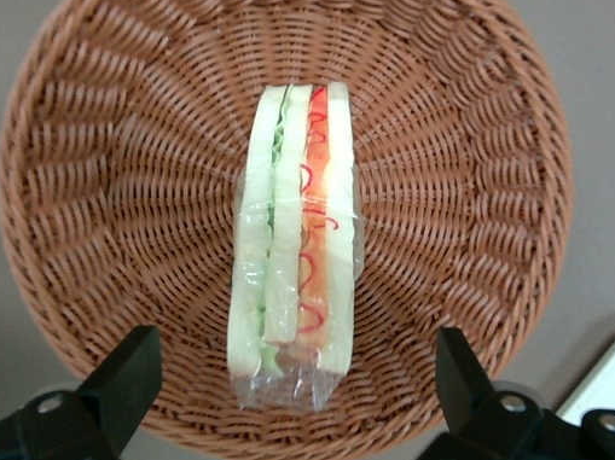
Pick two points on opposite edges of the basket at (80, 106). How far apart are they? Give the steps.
Physical size ≈ 28.9 cm
Opposite edges: (59, 8), (514, 353)
Size in the image = √((514 - 59)² + (353 - 8)²) = 571 px
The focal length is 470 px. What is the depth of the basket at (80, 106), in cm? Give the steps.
Depth = focal length × physical size / size in the image = 470 × 28.9 / 571 = 23.8 cm
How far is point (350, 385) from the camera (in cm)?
28.1
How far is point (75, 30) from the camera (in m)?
0.227
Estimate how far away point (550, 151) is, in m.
0.234
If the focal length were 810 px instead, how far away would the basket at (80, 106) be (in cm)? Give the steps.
Depth = focal length × physical size / size in the image = 810 × 28.9 / 571 = 41.0 cm
